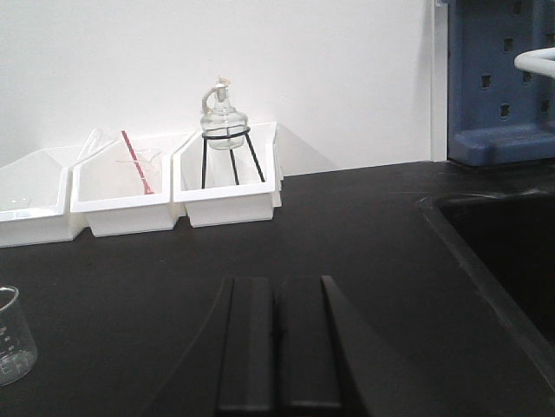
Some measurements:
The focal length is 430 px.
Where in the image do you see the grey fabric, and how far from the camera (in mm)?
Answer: This photo doesn't show any grey fabric.
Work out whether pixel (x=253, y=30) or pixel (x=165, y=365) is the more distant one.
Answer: Pixel (x=253, y=30).
